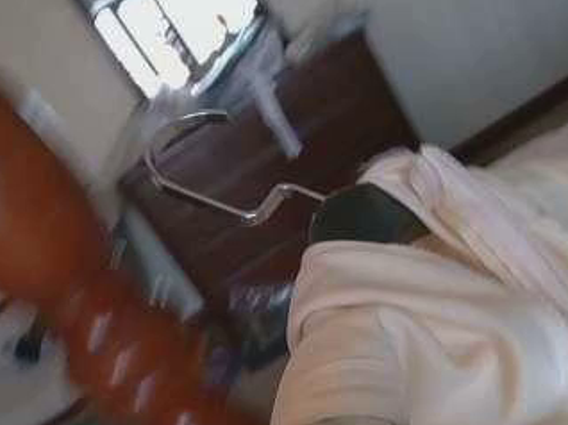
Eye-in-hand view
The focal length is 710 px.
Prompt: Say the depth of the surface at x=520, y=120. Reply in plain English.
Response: It's roughly 11.5 feet from the lens.

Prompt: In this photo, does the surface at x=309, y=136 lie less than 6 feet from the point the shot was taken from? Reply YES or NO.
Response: NO

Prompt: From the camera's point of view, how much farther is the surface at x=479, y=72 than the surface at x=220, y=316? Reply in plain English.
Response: Around 1.5 feet, I think.

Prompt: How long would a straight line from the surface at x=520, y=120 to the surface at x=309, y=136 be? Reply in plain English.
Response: Approximately 4.0 feet.

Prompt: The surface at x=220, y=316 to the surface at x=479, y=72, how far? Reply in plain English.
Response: 5.6 feet or so.

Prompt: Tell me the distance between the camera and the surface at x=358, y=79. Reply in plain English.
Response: It's about 9.6 feet away.

